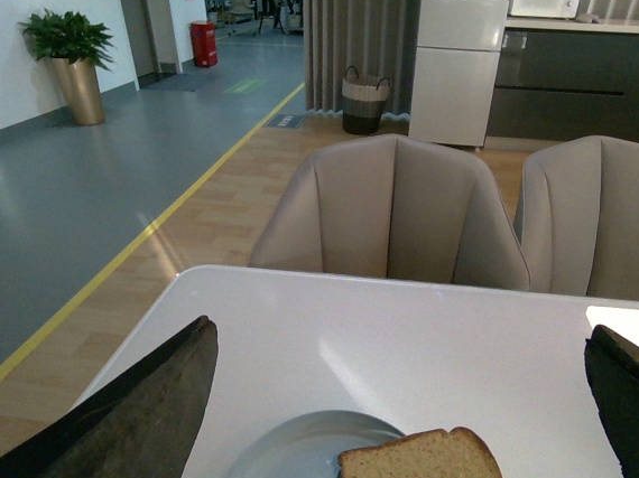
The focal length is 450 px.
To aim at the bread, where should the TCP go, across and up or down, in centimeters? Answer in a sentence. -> The planar move that aligns the end effector with the bread is 4.7 cm right and 30.4 cm down.
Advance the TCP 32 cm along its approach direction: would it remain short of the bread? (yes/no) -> No.
